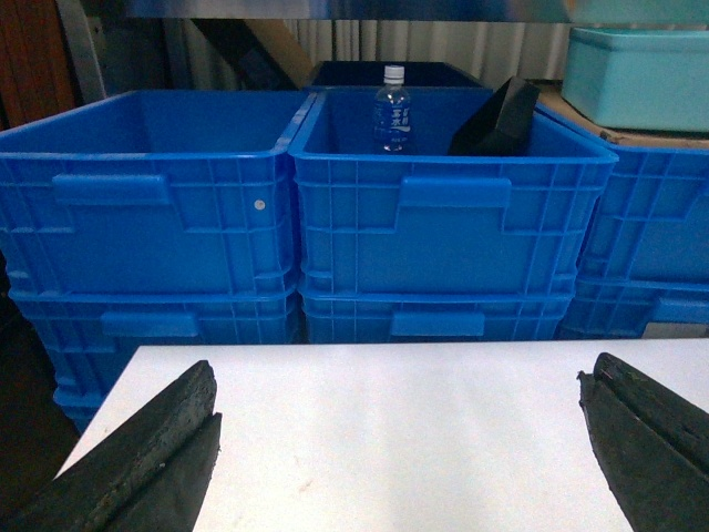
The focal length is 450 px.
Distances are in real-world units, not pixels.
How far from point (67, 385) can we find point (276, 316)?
291mm

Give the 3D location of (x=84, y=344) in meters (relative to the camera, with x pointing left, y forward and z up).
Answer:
(0.325, 0.516, -0.079)

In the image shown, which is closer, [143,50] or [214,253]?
[214,253]

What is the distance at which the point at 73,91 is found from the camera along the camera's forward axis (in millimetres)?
815

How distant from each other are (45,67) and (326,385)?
30.78 inches

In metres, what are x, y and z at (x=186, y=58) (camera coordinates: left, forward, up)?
(0.401, 1.000, 0.494)

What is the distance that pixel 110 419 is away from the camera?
397 millimetres

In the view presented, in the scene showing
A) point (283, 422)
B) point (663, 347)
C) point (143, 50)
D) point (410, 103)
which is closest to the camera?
point (283, 422)

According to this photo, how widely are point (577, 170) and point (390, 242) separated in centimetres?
19.0

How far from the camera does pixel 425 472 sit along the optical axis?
359mm

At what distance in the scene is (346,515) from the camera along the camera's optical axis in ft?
1.074

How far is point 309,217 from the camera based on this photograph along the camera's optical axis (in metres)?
0.443

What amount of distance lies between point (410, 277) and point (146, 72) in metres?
0.840

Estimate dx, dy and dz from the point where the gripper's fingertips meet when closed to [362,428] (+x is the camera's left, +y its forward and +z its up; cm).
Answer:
(1.0, 29.8, -11.3)

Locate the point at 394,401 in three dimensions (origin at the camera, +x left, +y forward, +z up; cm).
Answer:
(-2.9, 42.5, -11.9)

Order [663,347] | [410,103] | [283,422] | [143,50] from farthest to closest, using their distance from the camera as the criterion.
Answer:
[143,50] > [410,103] > [663,347] > [283,422]

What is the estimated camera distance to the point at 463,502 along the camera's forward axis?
1.107ft

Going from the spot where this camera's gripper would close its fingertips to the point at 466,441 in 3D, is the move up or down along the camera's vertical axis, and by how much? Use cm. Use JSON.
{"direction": "down", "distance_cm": 12.1}

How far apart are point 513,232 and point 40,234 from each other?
0.472 metres

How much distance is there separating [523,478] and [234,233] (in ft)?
1.111

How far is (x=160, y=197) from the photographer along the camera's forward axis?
1.349ft

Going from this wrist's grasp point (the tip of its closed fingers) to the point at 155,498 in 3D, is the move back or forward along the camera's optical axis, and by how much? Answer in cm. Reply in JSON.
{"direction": "back", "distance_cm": 2.3}

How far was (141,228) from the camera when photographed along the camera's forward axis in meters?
0.437

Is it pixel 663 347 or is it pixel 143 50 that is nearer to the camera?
pixel 663 347

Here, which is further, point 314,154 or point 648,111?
point 648,111

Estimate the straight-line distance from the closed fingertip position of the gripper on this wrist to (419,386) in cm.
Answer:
35.5

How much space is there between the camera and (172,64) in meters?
1.005
